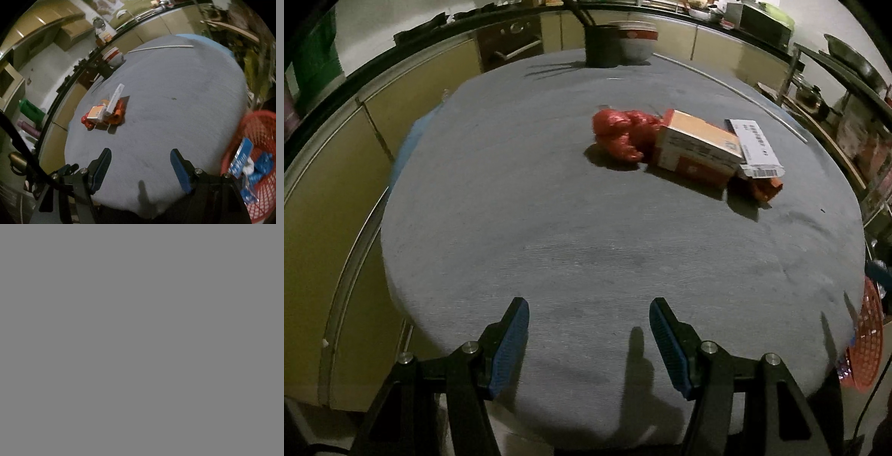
(1) whether the thin white rod at (162,46) is farther from the viewer than point (144,109)
Solution: yep
(2) whether point (163,166) is farther from the viewer than point (144,71)
Solution: nope
(3) whether point (142,149) is farther from the viewer than point (140,205)
Solution: yep
(4) whether point (150,186) is farther from the viewer than point (187,85)
Solution: nope
